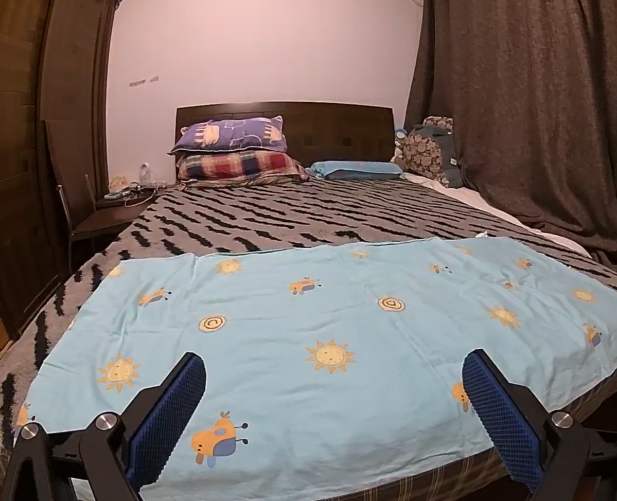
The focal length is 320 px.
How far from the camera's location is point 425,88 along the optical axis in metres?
2.007

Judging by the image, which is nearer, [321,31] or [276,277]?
[276,277]

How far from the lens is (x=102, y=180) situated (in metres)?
1.841

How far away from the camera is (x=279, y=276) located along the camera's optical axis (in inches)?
24.72

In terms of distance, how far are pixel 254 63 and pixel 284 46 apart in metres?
0.239

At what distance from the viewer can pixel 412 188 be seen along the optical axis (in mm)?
1689

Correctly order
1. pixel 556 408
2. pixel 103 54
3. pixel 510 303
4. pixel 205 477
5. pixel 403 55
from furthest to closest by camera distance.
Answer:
pixel 403 55 → pixel 103 54 → pixel 510 303 → pixel 556 408 → pixel 205 477

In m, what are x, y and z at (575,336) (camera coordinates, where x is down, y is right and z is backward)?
(0.136, 0.430, -0.366)

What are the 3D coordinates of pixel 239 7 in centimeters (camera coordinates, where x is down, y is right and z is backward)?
(-168.7, -52.1, -169.7)

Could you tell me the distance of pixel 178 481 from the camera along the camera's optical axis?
22.8cm

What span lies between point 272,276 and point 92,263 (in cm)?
47.3

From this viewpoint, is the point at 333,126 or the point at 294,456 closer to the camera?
the point at 294,456

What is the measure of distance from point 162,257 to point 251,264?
0.810ft

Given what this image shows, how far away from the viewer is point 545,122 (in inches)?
38.93

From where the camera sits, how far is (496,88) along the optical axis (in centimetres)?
125.5

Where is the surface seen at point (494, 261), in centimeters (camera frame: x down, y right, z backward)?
(2.4, 46.3, -69.6)

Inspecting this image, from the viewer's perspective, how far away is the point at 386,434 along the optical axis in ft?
0.920

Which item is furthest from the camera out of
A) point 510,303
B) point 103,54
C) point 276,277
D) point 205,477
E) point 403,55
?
point 403,55

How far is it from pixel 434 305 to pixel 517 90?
1324 mm

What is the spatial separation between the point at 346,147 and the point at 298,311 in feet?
5.904

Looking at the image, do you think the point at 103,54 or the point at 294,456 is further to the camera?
the point at 103,54

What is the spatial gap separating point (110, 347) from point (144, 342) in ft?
0.189

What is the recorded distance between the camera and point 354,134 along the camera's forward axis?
208.9 centimetres
